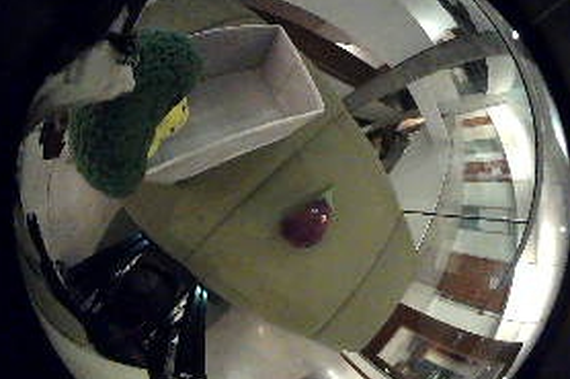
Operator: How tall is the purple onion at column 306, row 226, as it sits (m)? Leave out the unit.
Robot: 0.101
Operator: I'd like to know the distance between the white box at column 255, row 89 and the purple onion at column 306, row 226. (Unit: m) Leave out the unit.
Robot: 0.386
